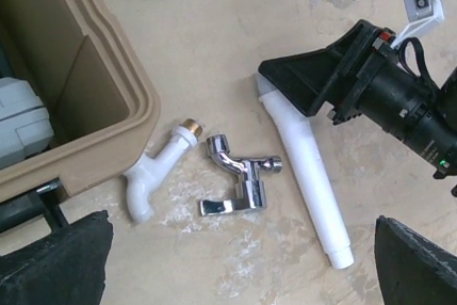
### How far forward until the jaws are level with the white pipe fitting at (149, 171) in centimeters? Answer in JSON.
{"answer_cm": 18.0}

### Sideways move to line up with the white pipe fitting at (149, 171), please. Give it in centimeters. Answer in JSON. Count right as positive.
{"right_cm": -9.8}

